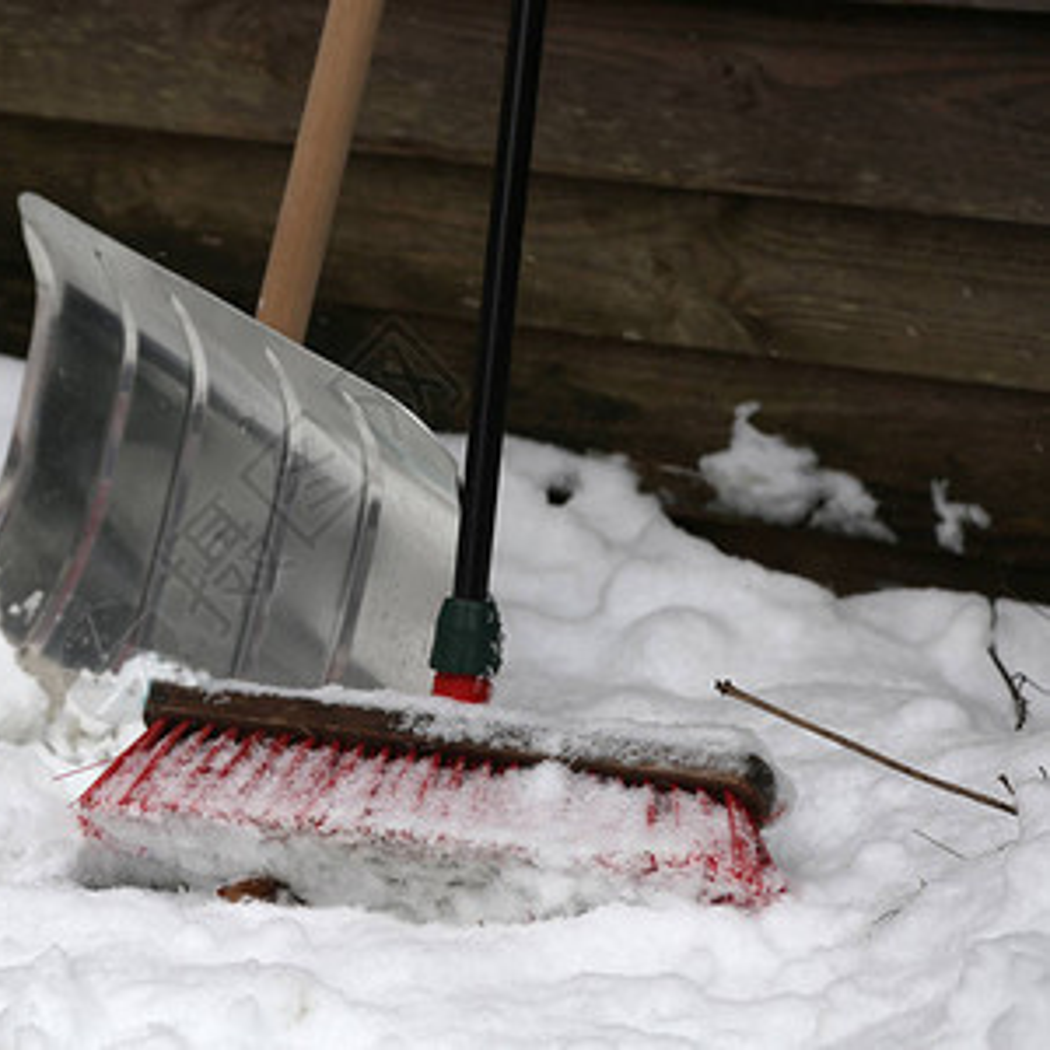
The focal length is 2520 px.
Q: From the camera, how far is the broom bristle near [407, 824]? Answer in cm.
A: I'd estimate 147.9 cm.
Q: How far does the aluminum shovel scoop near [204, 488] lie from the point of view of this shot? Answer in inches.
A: Roughly 68.5 in from the viewpoint.
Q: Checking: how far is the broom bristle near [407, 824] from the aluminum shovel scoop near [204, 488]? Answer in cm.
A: Roughly 35.3 cm.
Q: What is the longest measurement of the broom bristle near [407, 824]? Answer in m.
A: I make the broom bristle near [407, 824] about 0.414 m.
